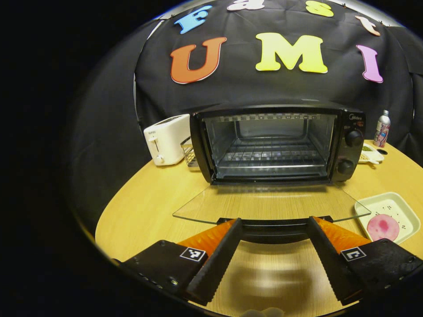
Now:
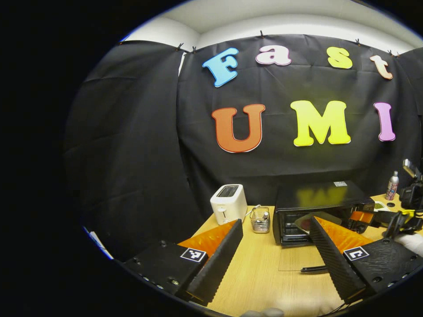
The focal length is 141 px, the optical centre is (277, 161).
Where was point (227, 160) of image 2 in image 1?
[179, 93]
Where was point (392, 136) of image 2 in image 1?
[379, 78]
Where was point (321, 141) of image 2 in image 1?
[290, 67]
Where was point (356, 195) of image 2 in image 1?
[333, 104]
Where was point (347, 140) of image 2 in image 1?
[323, 70]
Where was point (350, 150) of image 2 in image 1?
[327, 80]
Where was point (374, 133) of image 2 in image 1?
[356, 70]
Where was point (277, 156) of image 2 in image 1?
[235, 81]
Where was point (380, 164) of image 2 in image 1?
[365, 106]
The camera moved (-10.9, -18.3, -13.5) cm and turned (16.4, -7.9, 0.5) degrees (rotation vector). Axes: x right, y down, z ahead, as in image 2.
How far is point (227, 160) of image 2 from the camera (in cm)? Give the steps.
Match in image 1: (179, 93)
Lens distortion: too large to triangulate
Depth ≈ 72.3 cm
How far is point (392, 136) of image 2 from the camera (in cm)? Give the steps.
Match in image 1: (379, 78)
Lens distortion: too large to triangulate
Depth ≈ 67.8 cm
